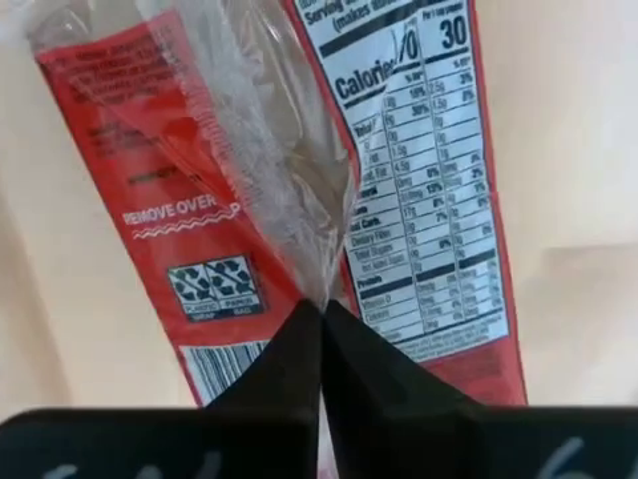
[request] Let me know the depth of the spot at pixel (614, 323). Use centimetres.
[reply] Around 19.0 cm.
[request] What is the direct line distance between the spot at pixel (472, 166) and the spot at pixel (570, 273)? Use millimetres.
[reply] Around 79 mm.
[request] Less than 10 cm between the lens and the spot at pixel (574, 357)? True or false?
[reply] False.
